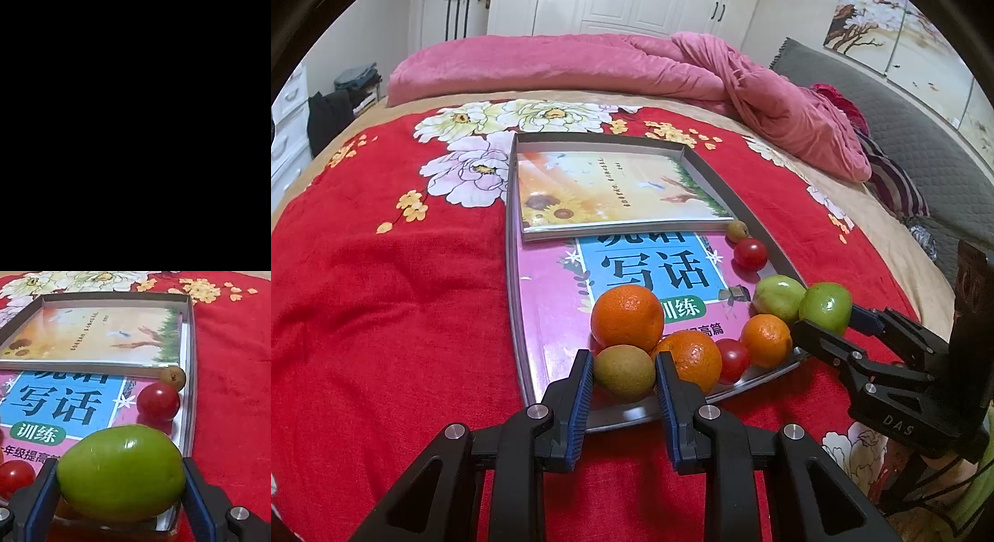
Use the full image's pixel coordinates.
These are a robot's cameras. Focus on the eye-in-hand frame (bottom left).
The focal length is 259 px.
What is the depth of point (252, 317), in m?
0.293
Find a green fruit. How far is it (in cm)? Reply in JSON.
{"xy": [121, 473], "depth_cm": 9.6}
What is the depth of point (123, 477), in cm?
9.5
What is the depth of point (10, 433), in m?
0.202
